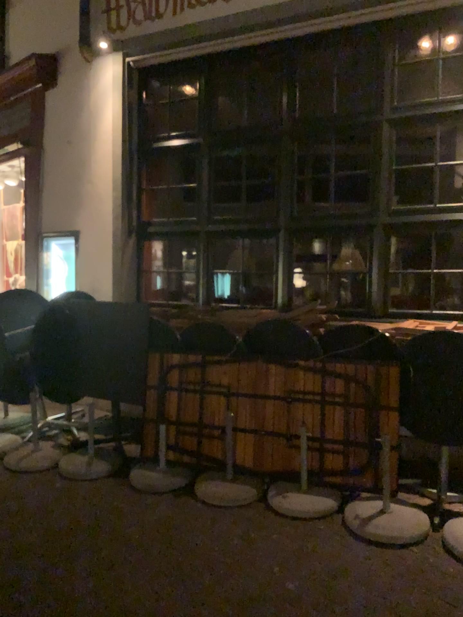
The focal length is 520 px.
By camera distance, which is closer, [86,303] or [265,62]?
[86,303]

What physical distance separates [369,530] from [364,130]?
9.81 feet

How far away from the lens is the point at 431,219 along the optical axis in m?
3.98

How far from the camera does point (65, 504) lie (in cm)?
320

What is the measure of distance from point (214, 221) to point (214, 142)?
732 millimetres

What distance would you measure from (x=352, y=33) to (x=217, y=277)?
91.6 inches

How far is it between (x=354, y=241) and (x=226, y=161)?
1.39 m

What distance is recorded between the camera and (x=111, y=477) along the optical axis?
141 inches

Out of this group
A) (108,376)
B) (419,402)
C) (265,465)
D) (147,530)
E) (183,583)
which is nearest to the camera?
(183,583)

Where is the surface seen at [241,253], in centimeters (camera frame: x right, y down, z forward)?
(10, -44, 473)

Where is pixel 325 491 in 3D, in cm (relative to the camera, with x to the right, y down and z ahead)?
(58, 116, 317)

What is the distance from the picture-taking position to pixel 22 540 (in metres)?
2.81

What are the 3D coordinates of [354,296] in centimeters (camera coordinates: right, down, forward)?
(111, -5, 464)

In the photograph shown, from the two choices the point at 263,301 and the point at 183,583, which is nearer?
the point at 183,583

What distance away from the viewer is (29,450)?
392cm

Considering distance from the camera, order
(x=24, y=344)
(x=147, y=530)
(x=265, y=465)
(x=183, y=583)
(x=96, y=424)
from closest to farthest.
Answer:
(x=183, y=583)
(x=147, y=530)
(x=265, y=465)
(x=96, y=424)
(x=24, y=344)

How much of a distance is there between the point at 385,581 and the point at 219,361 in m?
1.67

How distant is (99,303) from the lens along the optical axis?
4215 millimetres

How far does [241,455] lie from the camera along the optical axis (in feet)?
11.4

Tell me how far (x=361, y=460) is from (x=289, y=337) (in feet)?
2.94

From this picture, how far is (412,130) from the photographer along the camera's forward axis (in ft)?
13.2

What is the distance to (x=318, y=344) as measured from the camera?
133 inches

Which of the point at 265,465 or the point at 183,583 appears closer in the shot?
the point at 183,583
